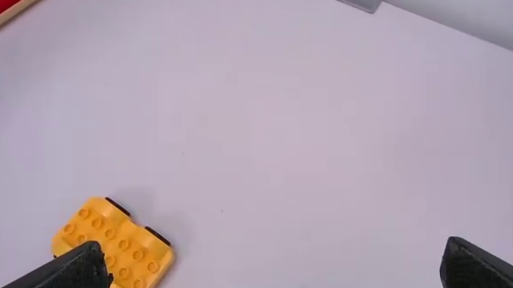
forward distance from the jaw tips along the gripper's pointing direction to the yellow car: 0.135 m
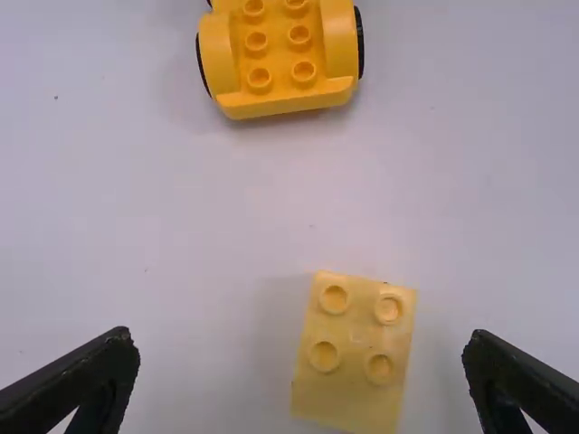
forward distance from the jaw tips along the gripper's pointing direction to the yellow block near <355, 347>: 0.007 m
